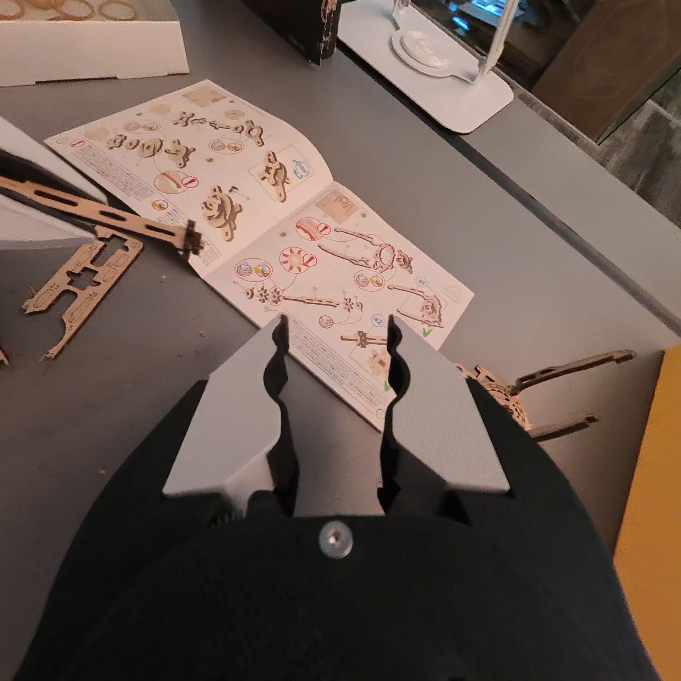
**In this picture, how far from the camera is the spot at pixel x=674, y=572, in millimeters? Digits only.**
155

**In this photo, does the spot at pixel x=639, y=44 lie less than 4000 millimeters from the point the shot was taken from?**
yes

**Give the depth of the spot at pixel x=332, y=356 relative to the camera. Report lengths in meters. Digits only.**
0.189

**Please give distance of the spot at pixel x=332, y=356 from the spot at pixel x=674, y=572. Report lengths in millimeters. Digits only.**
221

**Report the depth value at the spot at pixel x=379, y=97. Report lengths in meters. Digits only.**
0.305

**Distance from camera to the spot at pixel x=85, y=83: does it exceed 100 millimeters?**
yes

